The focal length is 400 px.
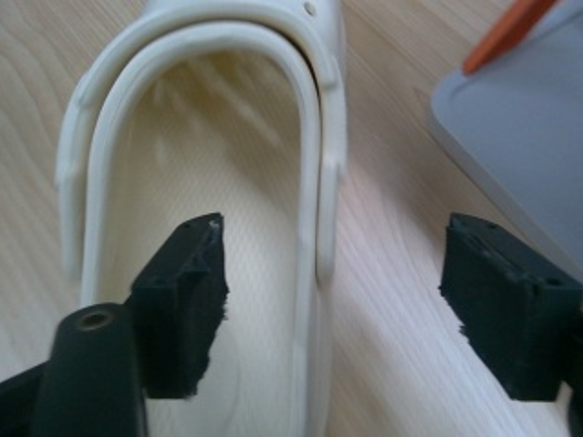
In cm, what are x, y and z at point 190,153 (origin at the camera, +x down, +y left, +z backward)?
(-3.4, 5.3, -20.8)

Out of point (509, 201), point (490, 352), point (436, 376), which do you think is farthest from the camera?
point (509, 201)

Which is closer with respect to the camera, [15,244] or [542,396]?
[542,396]

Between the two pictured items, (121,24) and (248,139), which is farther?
(121,24)

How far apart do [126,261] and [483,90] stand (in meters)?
0.199

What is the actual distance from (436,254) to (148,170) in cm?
14.8

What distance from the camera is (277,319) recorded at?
0.175 meters

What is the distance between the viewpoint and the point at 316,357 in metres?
0.167

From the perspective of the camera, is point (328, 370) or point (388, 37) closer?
point (328, 370)

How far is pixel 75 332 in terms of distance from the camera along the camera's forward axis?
64mm

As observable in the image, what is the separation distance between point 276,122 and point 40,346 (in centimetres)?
15.5

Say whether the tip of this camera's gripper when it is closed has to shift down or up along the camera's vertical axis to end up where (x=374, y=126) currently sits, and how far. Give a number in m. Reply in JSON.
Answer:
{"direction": "up", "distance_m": 0.054}

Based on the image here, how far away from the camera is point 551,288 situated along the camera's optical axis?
0.067 metres

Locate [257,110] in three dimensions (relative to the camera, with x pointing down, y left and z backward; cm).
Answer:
(-5.8, 1.8, -21.2)

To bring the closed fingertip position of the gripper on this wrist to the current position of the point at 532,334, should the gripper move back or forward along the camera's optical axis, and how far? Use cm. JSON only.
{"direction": "back", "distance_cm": 4.3}

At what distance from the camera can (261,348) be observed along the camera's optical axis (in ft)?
0.561

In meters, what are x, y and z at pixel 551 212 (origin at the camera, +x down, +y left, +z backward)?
(-0.003, -0.119, -0.177)

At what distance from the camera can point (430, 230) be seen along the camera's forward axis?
0.597ft

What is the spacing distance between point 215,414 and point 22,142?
180 mm

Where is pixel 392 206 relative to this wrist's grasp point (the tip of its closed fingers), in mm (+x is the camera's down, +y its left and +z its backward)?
(-12, -37, -76)

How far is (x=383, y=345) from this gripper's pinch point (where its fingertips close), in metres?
0.077

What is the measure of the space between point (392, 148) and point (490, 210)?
5.5 cm

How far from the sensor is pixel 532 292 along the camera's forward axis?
68mm

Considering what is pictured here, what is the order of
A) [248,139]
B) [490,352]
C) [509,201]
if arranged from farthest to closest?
[248,139]
[509,201]
[490,352]

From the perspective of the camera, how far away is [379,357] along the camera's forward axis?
0.541 ft

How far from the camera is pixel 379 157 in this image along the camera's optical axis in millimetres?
197

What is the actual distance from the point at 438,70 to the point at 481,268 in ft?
0.536
